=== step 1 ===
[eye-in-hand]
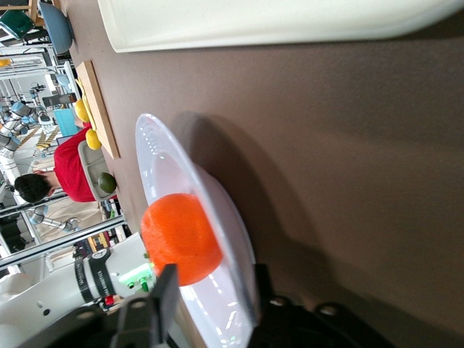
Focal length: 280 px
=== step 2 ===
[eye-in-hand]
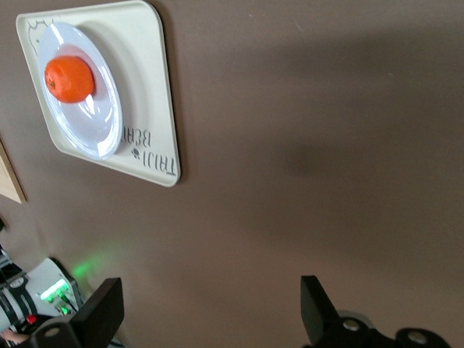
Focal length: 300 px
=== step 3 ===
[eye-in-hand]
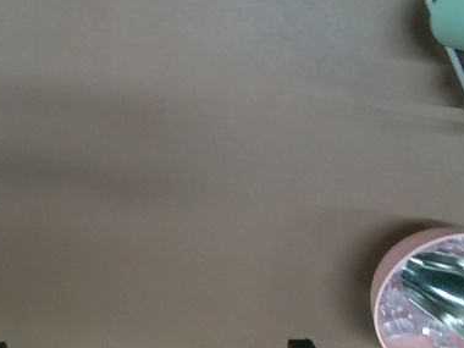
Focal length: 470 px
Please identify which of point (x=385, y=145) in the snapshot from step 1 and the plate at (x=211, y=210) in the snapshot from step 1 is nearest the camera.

point (x=385, y=145) in the snapshot from step 1

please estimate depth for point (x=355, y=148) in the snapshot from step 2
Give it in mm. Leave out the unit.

305

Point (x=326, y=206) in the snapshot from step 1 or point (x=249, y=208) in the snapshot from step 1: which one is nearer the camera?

point (x=326, y=206) in the snapshot from step 1

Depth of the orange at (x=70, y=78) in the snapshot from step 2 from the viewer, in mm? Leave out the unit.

457

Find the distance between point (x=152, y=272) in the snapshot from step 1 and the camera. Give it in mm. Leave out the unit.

733

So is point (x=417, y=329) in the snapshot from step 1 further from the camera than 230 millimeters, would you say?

Nope

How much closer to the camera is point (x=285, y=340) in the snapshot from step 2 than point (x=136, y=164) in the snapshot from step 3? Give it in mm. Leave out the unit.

127

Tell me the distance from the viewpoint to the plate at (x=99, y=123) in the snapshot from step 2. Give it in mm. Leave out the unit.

543

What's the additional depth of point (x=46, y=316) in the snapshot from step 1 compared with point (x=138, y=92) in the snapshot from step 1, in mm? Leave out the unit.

275

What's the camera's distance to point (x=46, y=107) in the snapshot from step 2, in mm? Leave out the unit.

623

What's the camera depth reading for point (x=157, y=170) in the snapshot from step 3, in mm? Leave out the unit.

621

